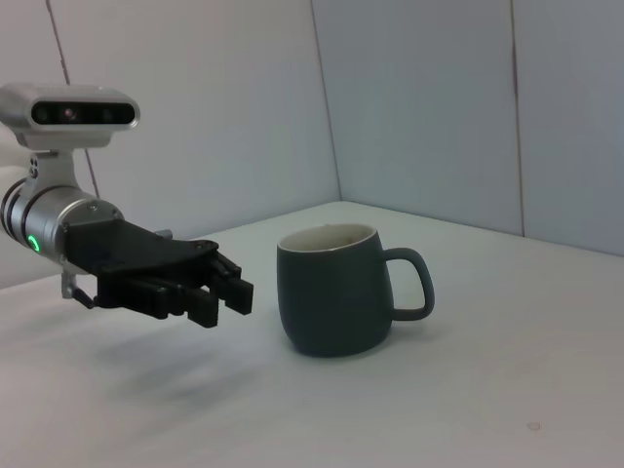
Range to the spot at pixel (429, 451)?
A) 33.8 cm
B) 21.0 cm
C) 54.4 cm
A
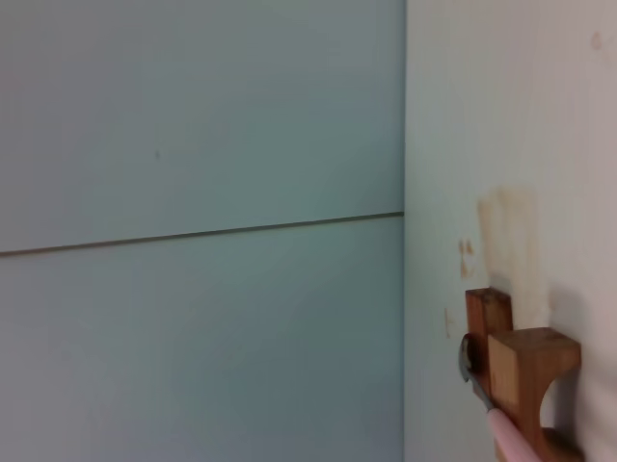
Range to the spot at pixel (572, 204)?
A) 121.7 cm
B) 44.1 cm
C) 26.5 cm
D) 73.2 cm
C
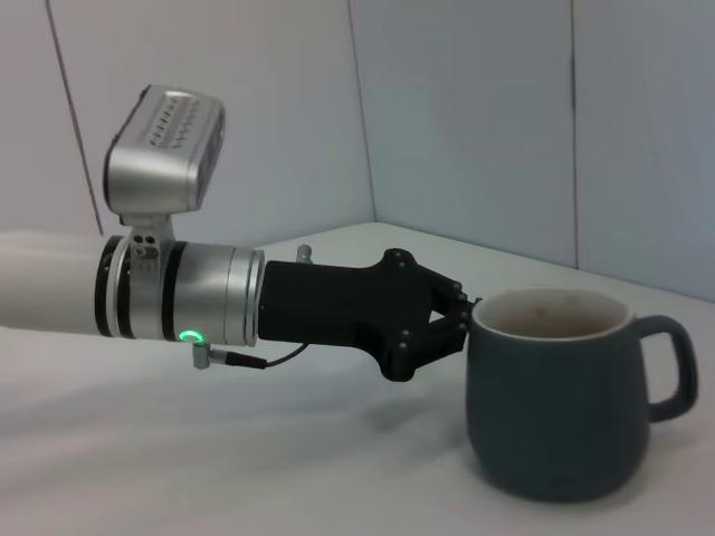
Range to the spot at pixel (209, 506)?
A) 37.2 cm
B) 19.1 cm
A
